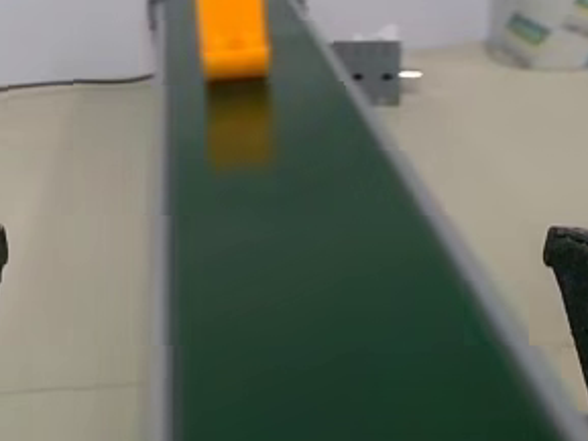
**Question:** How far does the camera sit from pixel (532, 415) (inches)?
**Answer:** 6.2

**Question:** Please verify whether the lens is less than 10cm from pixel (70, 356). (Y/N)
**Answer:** N.

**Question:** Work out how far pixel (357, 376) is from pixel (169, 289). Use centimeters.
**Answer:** 6.2

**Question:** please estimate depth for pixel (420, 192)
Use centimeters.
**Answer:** 25.2

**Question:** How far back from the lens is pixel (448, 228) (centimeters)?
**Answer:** 23.4

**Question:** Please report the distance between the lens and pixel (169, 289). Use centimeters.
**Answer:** 20.8

